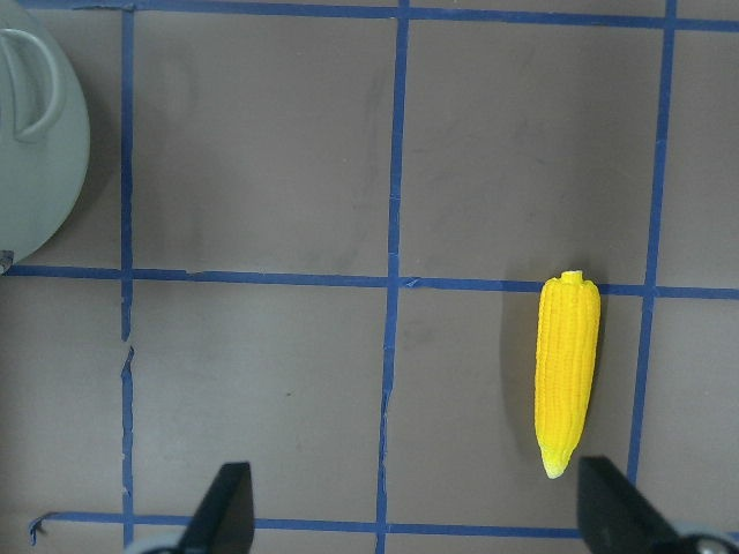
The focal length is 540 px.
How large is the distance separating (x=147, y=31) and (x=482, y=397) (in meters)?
0.448

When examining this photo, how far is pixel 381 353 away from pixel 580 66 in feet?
1.025

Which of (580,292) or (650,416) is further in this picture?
(650,416)

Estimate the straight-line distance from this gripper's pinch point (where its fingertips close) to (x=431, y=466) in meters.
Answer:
0.374

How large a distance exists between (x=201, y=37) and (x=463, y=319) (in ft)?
1.129

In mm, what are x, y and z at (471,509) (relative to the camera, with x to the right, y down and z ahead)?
(97, 222, 515)

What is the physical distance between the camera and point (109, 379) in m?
0.504

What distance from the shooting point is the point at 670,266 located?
49.1cm

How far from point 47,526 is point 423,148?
1.678 feet

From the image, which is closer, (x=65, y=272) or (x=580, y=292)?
(x=580, y=292)

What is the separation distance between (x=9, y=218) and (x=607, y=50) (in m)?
0.506

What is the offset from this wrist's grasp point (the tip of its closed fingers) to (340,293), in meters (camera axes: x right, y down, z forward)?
(-0.041, -0.044, 0.334)

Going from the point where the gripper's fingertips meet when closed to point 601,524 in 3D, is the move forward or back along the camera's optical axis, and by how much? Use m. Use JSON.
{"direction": "back", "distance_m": 0.030}

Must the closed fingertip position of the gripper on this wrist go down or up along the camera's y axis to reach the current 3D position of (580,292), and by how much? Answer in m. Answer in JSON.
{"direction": "up", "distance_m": 0.046}

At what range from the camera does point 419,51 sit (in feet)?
1.547

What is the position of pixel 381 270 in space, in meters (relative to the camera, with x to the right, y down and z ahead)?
(0.010, -0.008, 0.492)

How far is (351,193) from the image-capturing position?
48.5 cm

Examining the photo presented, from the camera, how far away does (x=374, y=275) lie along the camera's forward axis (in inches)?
19.38

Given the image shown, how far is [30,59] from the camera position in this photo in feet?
1.206

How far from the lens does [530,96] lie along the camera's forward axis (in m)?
0.475

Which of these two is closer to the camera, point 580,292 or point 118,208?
point 580,292

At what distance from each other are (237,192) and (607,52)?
0.351m

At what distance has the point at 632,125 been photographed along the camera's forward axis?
1.566ft

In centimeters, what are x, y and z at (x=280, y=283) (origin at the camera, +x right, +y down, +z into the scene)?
(-8.4, 0.4, 49.4)

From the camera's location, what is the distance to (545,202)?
485 millimetres
